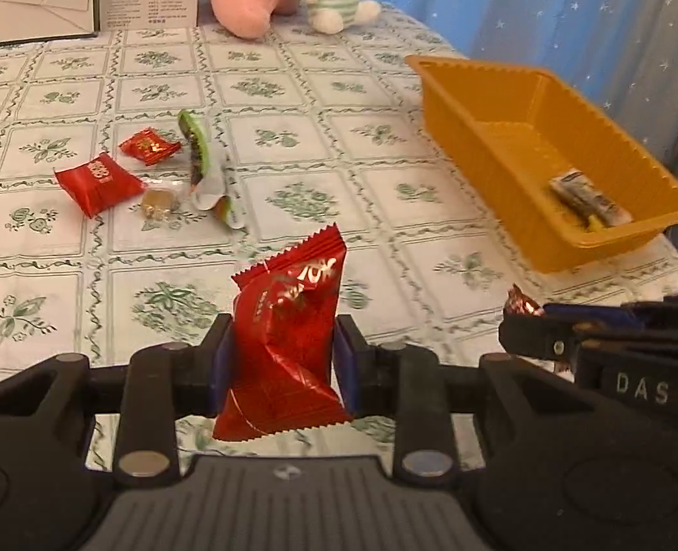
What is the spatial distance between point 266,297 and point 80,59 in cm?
47.4

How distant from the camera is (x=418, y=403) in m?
0.083

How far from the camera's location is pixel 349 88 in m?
0.490

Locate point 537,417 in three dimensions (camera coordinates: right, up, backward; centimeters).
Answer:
(3.3, -2.4, -7.4)

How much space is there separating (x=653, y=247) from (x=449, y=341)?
0.905ft

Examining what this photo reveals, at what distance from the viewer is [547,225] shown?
0.312 metres

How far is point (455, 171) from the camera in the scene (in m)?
0.427

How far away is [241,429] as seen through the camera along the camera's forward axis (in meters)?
0.137

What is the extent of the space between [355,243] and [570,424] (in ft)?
0.893

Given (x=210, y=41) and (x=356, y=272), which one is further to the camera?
(x=210, y=41)

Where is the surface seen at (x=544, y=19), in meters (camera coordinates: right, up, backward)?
(0.438, 0.502, -0.827)

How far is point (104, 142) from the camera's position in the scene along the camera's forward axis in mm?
357

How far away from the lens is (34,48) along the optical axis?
45.0 centimetres

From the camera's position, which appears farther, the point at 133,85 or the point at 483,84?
the point at 483,84

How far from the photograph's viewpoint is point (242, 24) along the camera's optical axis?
1.698ft

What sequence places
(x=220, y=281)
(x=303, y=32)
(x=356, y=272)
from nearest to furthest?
1. (x=220, y=281)
2. (x=356, y=272)
3. (x=303, y=32)

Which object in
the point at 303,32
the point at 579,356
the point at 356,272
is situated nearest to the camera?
the point at 579,356

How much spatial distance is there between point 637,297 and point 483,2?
755 millimetres

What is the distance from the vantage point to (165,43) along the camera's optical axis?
503mm

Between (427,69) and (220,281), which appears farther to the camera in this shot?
(427,69)

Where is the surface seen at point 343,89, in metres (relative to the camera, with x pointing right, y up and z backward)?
(0.007, 0.195, -0.484)

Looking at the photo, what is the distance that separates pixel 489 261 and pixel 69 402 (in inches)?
12.60

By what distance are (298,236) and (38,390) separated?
10.12 inches
